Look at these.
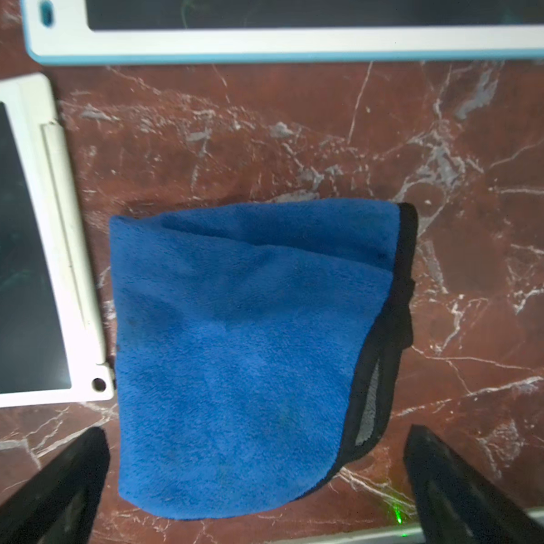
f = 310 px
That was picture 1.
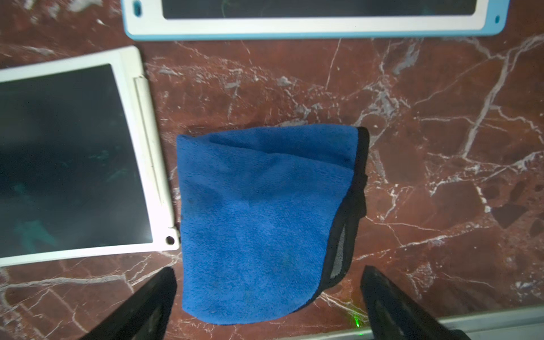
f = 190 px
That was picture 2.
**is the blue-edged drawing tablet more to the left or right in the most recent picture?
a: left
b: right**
a: left

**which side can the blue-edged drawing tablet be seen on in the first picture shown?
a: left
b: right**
a: left

